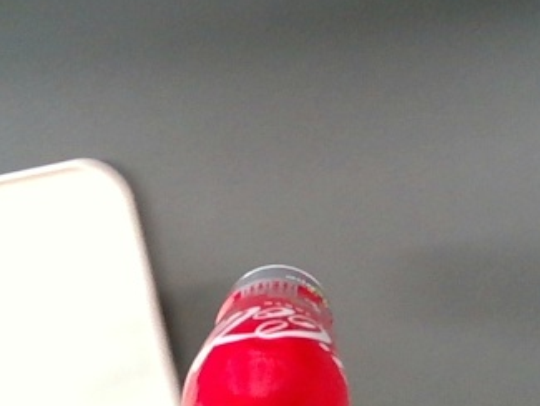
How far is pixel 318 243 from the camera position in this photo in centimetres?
43.3

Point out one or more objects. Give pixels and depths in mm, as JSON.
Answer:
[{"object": "bottle", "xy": [261, 386], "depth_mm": 152}]

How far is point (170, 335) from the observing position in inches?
17.53

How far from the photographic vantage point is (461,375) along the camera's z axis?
0.43 metres

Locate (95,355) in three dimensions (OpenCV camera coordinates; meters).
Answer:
(-0.123, 0.108, 0.447)

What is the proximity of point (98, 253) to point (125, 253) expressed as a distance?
1.8 cm

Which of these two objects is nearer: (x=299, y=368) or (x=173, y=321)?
(x=299, y=368)

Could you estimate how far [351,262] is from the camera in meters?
0.43

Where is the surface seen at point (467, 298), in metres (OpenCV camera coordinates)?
(0.135, 0.065, 0.429)

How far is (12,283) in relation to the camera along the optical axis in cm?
44.7

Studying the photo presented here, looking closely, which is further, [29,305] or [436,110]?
[29,305]

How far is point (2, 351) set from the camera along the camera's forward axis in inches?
17.81

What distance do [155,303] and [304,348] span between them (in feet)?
0.95

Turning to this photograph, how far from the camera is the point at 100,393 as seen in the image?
450 mm

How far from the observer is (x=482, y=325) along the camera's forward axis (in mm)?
431

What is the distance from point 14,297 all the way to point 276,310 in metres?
0.32

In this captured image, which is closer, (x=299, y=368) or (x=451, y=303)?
(x=299, y=368)

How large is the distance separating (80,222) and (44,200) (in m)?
0.03
